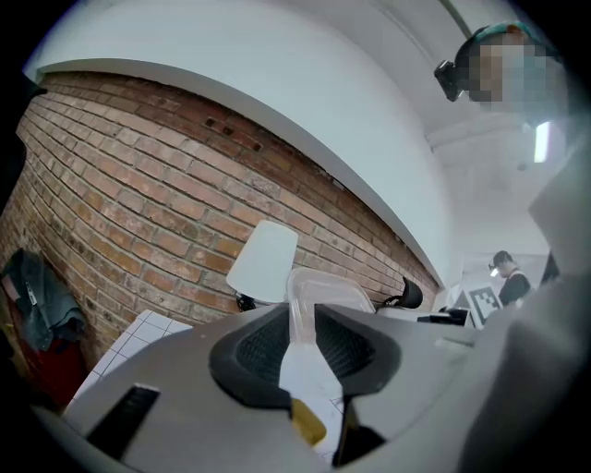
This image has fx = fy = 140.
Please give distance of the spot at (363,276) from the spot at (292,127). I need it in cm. 72.9cm
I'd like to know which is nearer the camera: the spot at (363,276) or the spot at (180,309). the spot at (180,309)
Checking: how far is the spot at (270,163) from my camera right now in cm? 45.6cm
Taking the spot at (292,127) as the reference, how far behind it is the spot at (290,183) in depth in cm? 13.0cm
